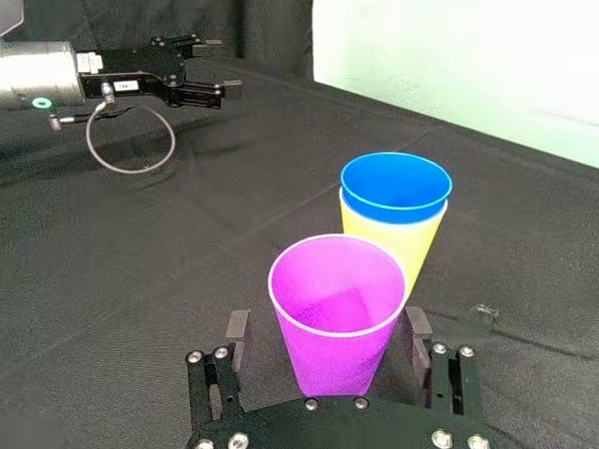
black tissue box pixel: not in the image
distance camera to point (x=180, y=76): 361 mm
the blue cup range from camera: 249 mm
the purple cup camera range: 223 mm
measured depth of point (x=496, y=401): 206 mm
